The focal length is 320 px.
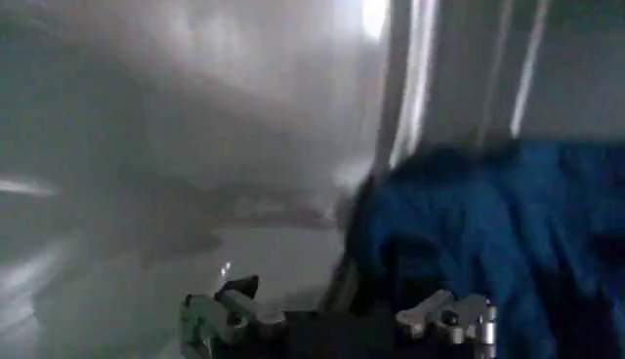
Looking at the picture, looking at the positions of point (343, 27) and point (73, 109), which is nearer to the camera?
point (73, 109)

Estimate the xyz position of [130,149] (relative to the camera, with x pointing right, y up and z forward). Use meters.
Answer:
(-0.088, 0.015, 0.156)

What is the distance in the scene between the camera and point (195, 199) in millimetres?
184

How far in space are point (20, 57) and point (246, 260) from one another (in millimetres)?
154

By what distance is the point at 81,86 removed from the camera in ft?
0.447

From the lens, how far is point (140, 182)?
0.533ft

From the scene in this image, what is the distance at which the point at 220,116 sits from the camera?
0.181 m

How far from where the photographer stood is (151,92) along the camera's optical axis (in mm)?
155

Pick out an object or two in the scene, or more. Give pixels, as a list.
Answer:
- pale ribbed drum wall (196, 146)

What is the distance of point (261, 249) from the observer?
22.3 centimetres

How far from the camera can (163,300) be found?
0.186 metres

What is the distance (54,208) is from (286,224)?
0.438ft

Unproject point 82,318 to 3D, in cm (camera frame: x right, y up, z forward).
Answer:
(-11.5, -6.9, 16.0)

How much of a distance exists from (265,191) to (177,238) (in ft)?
0.200

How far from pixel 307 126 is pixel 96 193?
129 mm

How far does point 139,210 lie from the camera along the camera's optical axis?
166 millimetres

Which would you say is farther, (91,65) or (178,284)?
(178,284)
